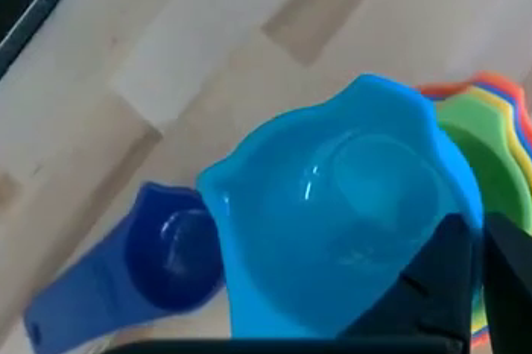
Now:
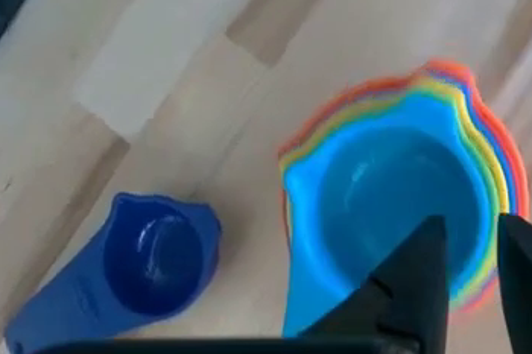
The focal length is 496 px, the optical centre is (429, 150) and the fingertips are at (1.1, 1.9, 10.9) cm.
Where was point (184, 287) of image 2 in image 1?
[203, 281]
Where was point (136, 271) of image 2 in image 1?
[156, 262]
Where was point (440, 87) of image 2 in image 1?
[488, 100]
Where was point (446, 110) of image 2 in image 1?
[493, 122]
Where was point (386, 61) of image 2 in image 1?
[426, 67]
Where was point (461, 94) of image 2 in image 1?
[509, 108]
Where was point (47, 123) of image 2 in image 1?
[82, 110]
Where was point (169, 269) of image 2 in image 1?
[189, 262]
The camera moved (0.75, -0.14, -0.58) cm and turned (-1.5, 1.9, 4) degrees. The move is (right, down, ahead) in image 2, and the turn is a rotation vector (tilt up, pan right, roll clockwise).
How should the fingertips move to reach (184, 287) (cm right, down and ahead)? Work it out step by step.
Same point in image 1: (203, 281)
Lens distortion: small, but the parallax is too slight for a reliable depth
Depth by eye ~ 21.5 cm
Right of the camera = (x - centre x) * depth / focal length = (184 - 429) * 21.5 / 496 = -10.6 cm
Down from the camera = (y - centre y) * depth / focal length = (287 - 150) * 21.5 / 496 = 5.9 cm
From the fingertips = (right, down, depth) - fingertips = (-10.6, 5.9, 21.5) - (1.1, 1.9, 10.9) = (-11.7, 4.0, 10.6) cm
If I closed now, would that point be between the fingertips? no
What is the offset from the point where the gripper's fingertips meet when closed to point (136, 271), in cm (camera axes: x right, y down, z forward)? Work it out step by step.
Same point in image 1: (156, 262)
Lens distortion: small
Without the rotation = (156, 262) rotated by (1.5, -1.9, -4) degrees = (144, 270)
Disparity in x = 144 - 136 = 8 px, too small to triangulate
Depth by eye ~ 22.3 cm
Right of the camera ~ -13.4 cm
Down from the camera ~ 5.5 cm
From the fingertips = (right, down, depth) - fingertips = (-13.4, 5.5, 22.3) - (1.1, 1.9, 10.9) = (-14.5, 3.6, 11.4) cm
If I closed now, would that point be between the fingertips? no
